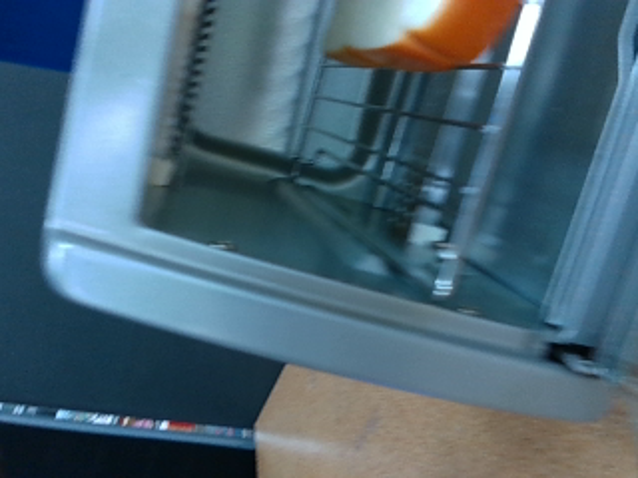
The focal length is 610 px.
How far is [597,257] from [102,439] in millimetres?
680

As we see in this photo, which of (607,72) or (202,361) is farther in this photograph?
(202,361)

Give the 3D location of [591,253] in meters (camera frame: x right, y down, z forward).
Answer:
(0.084, 0.005, 0.197)

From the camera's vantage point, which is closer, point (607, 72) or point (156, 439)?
point (607, 72)

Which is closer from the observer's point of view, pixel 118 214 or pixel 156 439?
pixel 118 214

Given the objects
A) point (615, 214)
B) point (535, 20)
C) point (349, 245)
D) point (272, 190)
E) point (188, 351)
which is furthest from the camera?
point (188, 351)

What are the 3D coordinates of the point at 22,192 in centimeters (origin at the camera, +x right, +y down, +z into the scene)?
(-29.0, -4.3, 58.1)

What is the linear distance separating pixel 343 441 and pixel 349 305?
1.301 feet

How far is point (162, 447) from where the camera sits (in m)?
0.748

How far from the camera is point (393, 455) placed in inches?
18.08

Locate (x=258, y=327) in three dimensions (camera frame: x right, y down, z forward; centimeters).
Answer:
(-2.0, 2.6, 17.5)

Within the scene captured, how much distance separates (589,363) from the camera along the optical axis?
0.199 meters

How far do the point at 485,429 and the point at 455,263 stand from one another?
216mm

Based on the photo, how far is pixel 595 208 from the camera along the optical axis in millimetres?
198

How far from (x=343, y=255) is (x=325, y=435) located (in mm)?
407

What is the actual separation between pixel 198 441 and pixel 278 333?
65.5cm

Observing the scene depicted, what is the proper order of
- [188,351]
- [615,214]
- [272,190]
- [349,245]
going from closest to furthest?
[615,214]
[349,245]
[272,190]
[188,351]

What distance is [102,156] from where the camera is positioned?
0.562 feet

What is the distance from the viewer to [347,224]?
28.6 centimetres

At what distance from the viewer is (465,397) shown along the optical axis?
188mm

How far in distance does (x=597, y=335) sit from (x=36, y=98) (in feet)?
1.678

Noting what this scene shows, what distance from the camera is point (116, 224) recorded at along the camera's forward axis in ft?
0.571

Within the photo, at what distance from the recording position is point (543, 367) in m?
0.192
